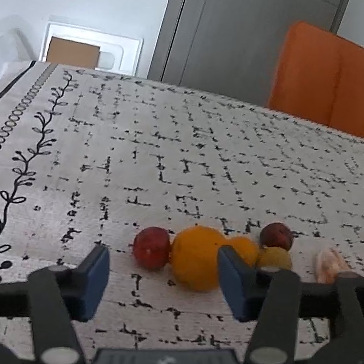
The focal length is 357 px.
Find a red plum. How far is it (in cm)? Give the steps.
Pixel: (151, 247)
Opposite edges: (151, 226), (151, 270)
Span in pixels = 270 − 226 = 44 px
True span ≈ 2.6 cm
Distance = focal length × true span ÷ span in pixels = 357 × 2.6 ÷ 44 = 21.1 cm
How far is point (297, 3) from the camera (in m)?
1.576
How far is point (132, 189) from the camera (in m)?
0.270
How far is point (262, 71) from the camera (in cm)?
176.2
